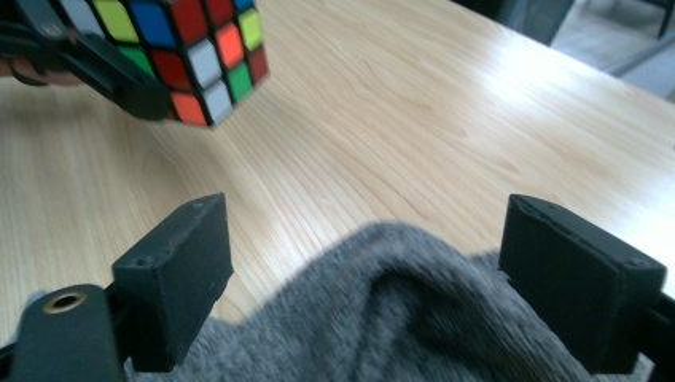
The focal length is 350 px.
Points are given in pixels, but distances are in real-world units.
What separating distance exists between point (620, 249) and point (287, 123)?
23.9cm

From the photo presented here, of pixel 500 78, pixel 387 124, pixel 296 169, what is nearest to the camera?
pixel 296 169

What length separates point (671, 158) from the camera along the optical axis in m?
0.289

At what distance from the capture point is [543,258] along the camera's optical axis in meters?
0.079

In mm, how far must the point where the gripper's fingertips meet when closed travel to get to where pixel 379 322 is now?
64

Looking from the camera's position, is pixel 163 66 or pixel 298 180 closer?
pixel 163 66

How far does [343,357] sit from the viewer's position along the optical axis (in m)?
0.140

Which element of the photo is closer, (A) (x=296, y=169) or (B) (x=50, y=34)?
(B) (x=50, y=34)

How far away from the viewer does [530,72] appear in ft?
1.241

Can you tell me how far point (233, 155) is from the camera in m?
0.245

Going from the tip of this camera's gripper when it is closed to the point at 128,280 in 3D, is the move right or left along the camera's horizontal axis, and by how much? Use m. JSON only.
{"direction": "left", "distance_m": 0.046}

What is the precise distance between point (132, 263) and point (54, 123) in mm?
262

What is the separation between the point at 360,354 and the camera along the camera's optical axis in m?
0.144

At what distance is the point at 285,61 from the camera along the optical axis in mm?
346

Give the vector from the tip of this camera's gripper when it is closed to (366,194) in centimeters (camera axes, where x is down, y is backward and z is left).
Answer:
(-0.4, -11.7, -1.1)

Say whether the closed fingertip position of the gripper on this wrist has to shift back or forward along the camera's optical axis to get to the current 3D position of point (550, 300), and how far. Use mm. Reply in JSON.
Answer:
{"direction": "back", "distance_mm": 34}

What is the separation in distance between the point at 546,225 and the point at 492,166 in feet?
0.653

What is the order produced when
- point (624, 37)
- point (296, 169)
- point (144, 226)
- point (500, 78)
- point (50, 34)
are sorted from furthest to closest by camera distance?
1. point (624, 37)
2. point (500, 78)
3. point (296, 169)
4. point (144, 226)
5. point (50, 34)

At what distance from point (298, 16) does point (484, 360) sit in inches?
16.45

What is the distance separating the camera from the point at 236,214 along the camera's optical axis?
20.9cm

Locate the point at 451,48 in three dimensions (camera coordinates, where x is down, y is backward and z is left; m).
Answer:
(-0.167, -0.403, -0.134)

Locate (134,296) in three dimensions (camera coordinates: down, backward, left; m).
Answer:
(0.019, -0.063, 0.037)

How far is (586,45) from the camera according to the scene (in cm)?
211.6

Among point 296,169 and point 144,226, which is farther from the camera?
point 296,169

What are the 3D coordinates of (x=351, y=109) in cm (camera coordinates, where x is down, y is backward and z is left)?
(-7.0, -29.7, -1.2)

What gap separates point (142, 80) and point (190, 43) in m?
0.028

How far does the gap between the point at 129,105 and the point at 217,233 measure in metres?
0.102
